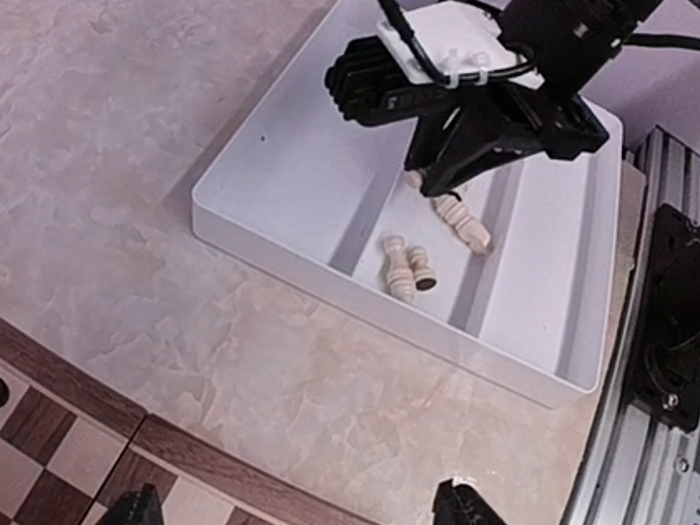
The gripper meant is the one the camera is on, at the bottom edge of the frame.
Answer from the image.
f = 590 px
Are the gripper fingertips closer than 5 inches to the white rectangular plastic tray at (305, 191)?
no

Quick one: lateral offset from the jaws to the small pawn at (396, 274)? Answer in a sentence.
The left/right gap between the gripper fingers and the small pawn at (396, 274) measures 6.5 centimeters to the right.

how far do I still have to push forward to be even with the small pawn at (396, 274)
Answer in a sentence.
The approach depth from the fingertips to the small pawn at (396, 274) is about 23.9 centimeters.

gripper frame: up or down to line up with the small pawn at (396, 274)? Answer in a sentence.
In the gripper's frame, the vertical direction toward the small pawn at (396, 274) is down.

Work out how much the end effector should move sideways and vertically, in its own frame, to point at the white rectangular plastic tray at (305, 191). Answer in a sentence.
To line the gripper up with the white rectangular plastic tray at (305, 191) in its own frame, it should move 1.1 centimeters to the right and 6.4 centimeters down.

